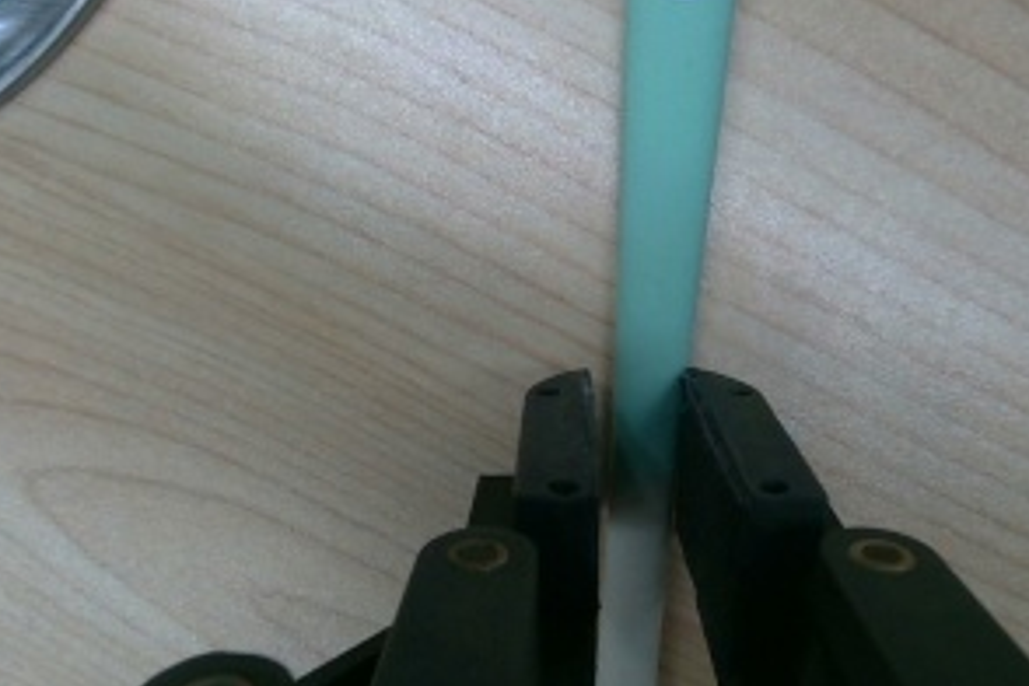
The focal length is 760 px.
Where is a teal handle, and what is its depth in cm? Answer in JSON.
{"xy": [673, 159], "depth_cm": 8.9}
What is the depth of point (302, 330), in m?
0.12
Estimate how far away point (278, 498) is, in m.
0.12
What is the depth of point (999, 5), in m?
0.10
